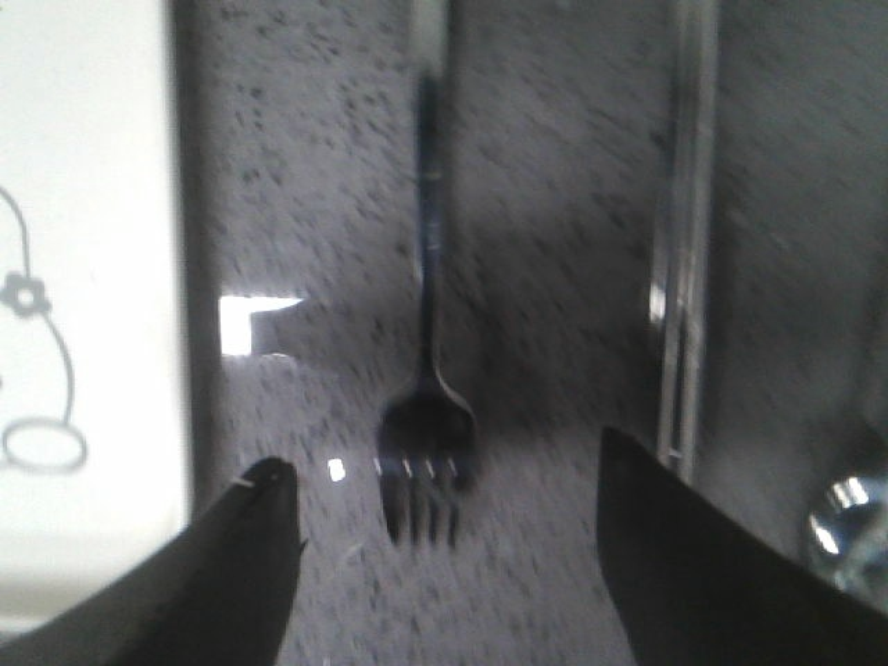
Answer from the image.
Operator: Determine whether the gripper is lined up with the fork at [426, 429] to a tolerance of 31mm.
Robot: Yep.
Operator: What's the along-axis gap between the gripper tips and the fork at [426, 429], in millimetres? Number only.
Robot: 55
